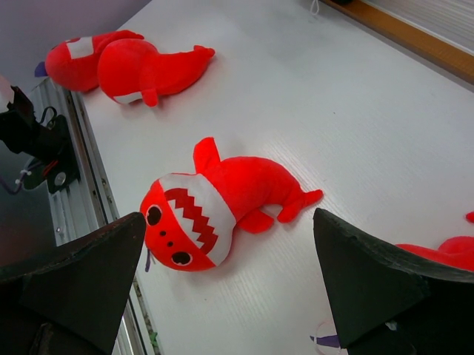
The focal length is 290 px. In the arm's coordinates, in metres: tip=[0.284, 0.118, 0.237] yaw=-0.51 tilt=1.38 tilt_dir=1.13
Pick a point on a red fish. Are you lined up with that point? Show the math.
Red fish: pixel (193, 211)
Going straight down, the gripper lands at: (303, 281)
Offset right in the picture ~ -0.092 m
Offset up in the picture ~ 0.063 m
Picture right, in the arm's axes = (cos(yaw), sin(yaw)) = (cos(-0.51), sin(-0.51)) = (0.873, -0.488)
Picture up, in the arm's axes = (-sin(yaw), cos(yaw)) = (0.488, 0.873)
Move = offset right * picture right + offset up * picture up = -0.092 * (0.873, -0.488) + 0.063 * (0.488, 0.873) = (-0.050, 0.100) m
New position = tip + move = (0.284, 0.118) + (-0.050, 0.100) = (0.234, 0.218) m
Distance to move = sqrt((-0.050)**2 + 0.100**2) = 0.112 m
Lined up (within 0.02 m)? 0.112 >= 0.02, so no
